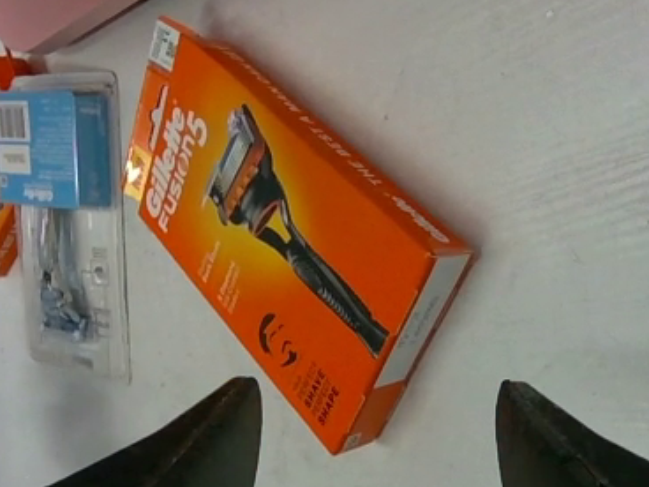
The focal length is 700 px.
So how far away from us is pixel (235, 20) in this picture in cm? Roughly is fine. 33
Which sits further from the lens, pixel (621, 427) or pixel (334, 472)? pixel (334, 472)
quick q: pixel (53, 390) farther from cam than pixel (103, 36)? Yes
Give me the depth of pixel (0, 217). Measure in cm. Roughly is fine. 54
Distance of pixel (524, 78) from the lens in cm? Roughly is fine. 22
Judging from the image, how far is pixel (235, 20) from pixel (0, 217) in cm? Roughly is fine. 30
